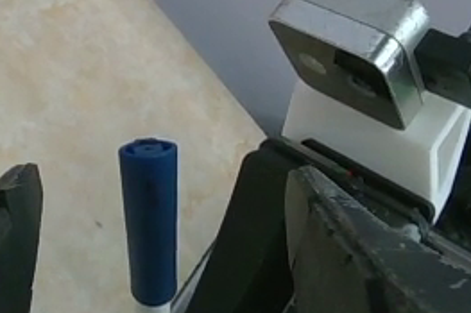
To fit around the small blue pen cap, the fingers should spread 1.0cm.
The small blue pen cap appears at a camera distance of 13.6cm.
